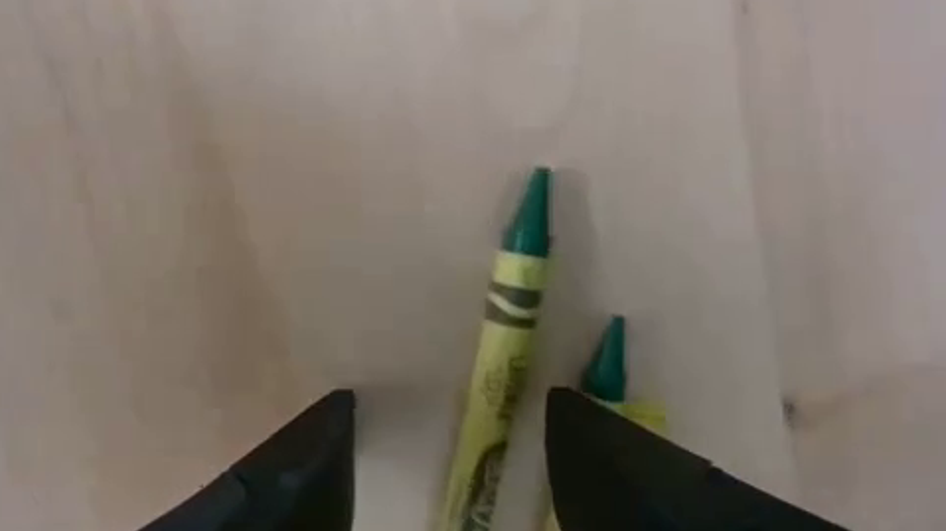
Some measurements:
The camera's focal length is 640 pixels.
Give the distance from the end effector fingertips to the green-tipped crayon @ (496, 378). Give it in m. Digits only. 0.011
